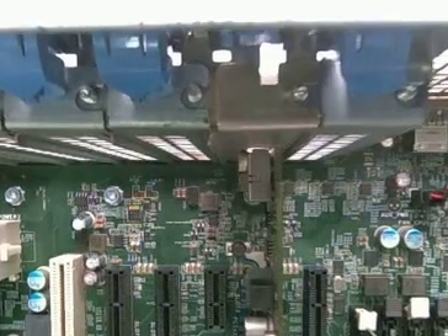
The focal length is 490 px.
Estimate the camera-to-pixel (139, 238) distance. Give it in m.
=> 0.204 m
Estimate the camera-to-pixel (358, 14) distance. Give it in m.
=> 0.053 m
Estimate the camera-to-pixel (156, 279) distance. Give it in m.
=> 0.200 m
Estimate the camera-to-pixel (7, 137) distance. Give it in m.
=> 0.112 m
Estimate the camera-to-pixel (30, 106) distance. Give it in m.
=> 0.097 m
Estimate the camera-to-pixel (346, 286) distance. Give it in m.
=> 0.199 m
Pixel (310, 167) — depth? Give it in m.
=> 0.203 m
